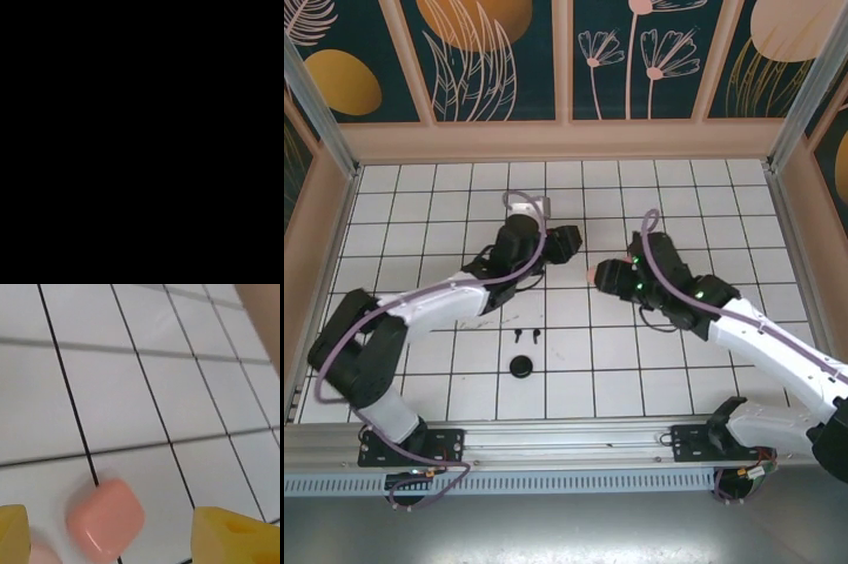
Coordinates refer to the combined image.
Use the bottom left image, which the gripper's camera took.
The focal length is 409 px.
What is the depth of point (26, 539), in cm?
9.1
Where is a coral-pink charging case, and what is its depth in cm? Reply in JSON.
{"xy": [105, 519], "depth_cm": 27.7}
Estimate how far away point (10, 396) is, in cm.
30.3
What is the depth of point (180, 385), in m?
0.442
